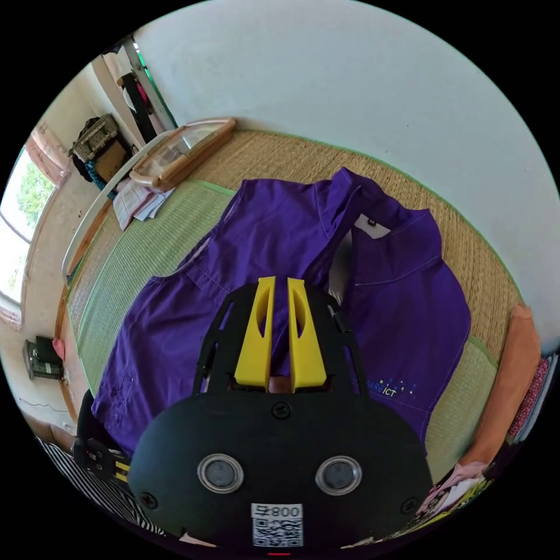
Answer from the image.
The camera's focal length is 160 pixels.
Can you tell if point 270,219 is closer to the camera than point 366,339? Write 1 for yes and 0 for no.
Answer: 0
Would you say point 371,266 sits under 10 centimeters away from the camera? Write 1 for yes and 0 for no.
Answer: 0
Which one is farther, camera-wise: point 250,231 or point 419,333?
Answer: point 250,231
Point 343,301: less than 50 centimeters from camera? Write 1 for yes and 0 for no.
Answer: 1
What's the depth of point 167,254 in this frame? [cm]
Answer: 31.4
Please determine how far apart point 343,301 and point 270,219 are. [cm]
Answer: 19.3
